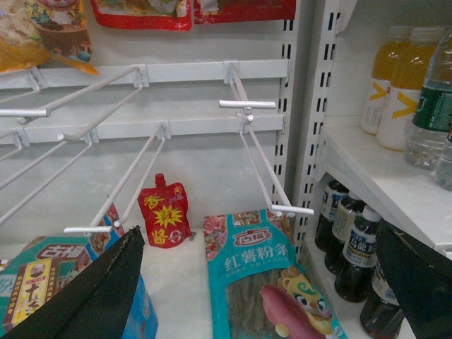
Is the teal noodle packet inside 8 in of the manipulator's finger tips? No
